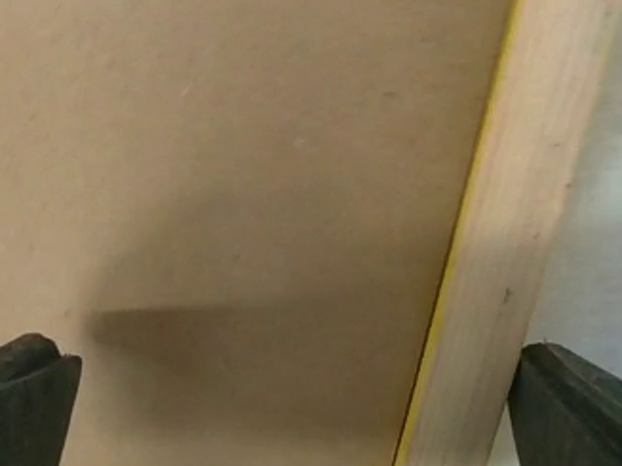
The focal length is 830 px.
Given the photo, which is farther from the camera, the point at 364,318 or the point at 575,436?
the point at 364,318

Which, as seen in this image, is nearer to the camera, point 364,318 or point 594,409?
point 594,409

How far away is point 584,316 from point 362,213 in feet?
0.151

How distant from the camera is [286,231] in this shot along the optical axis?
15.5cm

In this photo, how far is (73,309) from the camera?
6.50 inches

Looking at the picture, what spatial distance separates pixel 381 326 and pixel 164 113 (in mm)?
57

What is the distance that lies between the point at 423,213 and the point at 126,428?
0.074 m

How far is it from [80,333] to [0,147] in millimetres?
40

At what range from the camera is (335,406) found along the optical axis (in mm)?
159

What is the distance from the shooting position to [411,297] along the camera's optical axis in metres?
0.153

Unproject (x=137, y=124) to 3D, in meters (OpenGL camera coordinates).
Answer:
(-0.033, 0.020, -0.157)

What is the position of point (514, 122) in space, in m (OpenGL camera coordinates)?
(0.034, 0.018, -0.139)

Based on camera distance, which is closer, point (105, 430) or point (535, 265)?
point (535, 265)

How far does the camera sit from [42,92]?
0.521 feet

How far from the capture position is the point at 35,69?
6.23 inches

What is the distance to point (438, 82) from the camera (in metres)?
0.146

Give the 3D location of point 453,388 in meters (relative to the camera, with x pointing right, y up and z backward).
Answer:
(0.025, -0.028, -0.147)

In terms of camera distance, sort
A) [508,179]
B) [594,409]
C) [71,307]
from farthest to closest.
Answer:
[71,307] → [508,179] → [594,409]

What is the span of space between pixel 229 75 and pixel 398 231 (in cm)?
4.2

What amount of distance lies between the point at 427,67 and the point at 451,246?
32 millimetres

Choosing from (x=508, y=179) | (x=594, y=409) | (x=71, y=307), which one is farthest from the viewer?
(x=71, y=307)

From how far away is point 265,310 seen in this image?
0.158 m

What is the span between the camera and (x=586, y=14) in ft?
0.439
